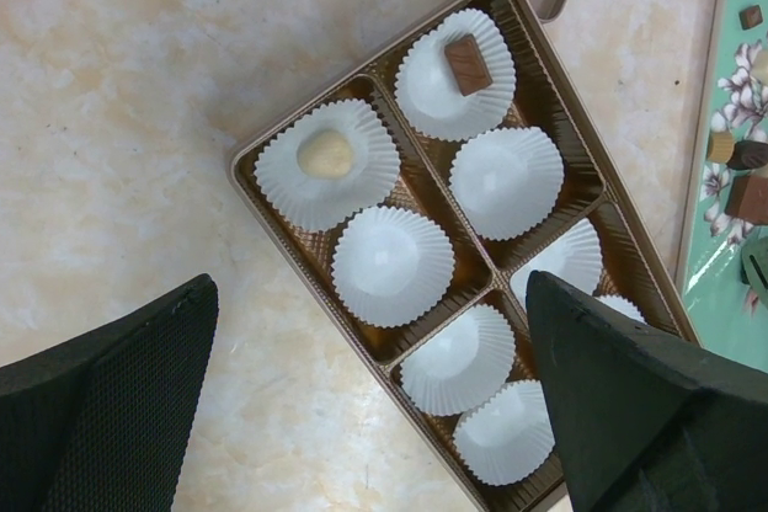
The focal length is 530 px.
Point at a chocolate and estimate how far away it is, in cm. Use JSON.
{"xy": [756, 197], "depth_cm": 42.6}
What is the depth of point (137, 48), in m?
0.307
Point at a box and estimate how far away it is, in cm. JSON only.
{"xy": [584, 174], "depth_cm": 35.9}
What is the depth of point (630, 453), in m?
0.089
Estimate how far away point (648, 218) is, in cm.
42.5
